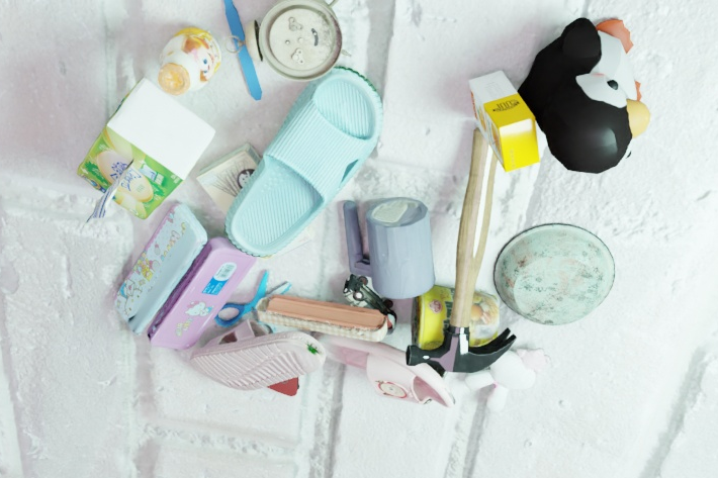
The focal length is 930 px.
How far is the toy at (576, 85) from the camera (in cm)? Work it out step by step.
Edge pixels: (584, 17), (584, 173)
True size: about 16.7 cm
Apparent size = 173 - 17 = 156 px
Depth = focal length * true size / apparent size = 930 * 16.7 / 156 = 99.6 cm
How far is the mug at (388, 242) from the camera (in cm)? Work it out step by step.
Edge pixels: (388, 197), (389, 299)
True size: about 13.1 cm
Apparent size = sqrt((389 - 388)^2 + (299 - 197)^2) = 102 px
Depth = focal length * true size / apparent size = 930 * 13.1 / 102 = 119.4 cm
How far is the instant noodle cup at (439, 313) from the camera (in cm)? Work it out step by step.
Edge pixels: (411, 317), (500, 317)
True size: about 11.8 cm
Apparent size = 500 - 411 = 89 px
Depth = focal length * true size / apparent size = 930 * 11.8 / 89 = 123.3 cm
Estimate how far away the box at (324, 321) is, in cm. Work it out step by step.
Edge pixels: (256, 307), (392, 328)
True size: about 18.4 cm
Apparent size = sqrt((392 - 256)^2 + (328 - 307)^2) = 138 px
Depth = focal length * true size / apparent size = 930 * 18.4 / 138 = 124.0 cm
